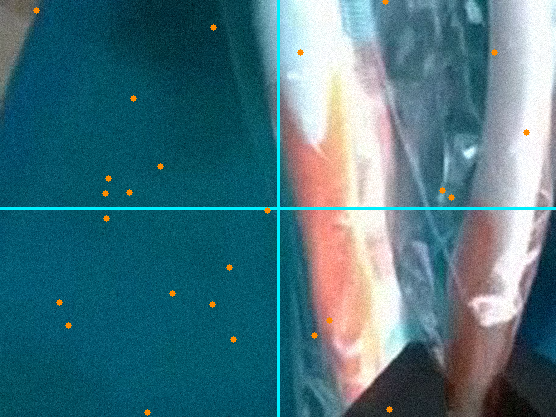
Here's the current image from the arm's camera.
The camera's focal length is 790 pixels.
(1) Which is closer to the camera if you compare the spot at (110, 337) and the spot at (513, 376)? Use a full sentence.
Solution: In the depth comparison of the spot at (110, 337) and the spot at (513, 376), the closer one is the spot at (513, 376).
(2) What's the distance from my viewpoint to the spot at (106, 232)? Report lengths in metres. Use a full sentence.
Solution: Measured from the camera, the spot at (106, 232) is 0.161 m away.
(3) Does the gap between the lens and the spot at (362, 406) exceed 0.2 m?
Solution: No
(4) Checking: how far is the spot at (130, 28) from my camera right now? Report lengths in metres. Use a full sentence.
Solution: Measured from the camera, the spot at (130, 28) is 0.149 m away.
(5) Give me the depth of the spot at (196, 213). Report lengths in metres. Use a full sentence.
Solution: In this image, the depth of the spot at (196, 213) is roughly 0.164 m.
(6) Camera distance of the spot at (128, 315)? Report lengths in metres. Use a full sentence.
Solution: The spot at (128, 315) lies at roughly 0.168 m from the camera.
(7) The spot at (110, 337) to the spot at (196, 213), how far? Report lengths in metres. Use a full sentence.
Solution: The spot at (110, 337) and the spot at (196, 213) sit about 0.032 m from each other.
